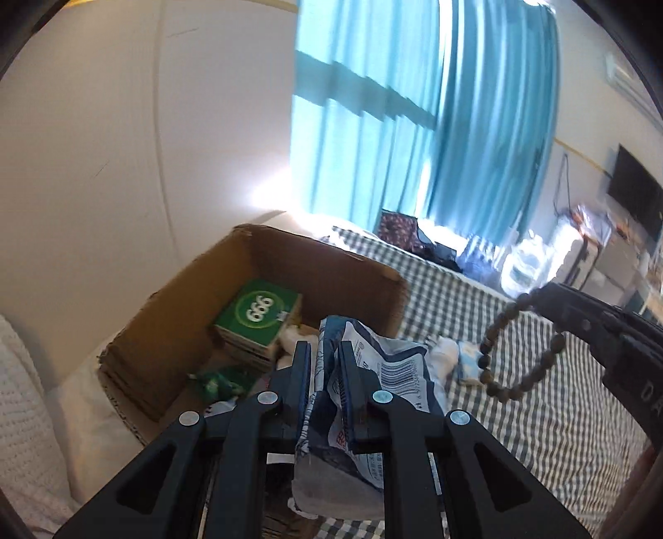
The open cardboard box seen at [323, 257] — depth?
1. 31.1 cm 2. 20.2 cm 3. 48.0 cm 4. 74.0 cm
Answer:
1.
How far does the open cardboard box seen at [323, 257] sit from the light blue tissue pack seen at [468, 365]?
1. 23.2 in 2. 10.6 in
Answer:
2.
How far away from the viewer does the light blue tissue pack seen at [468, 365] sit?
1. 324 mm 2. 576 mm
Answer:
1.
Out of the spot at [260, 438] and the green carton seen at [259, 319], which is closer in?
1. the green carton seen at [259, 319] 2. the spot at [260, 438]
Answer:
2.
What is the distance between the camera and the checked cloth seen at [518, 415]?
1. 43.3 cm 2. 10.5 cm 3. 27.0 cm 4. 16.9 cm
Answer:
3.
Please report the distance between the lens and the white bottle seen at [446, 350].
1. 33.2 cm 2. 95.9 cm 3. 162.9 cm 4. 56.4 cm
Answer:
1.
